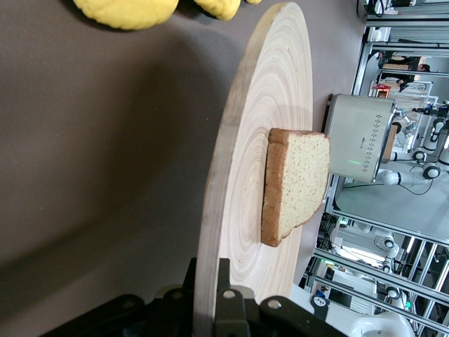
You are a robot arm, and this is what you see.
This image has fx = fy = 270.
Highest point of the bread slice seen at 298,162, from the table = 4in
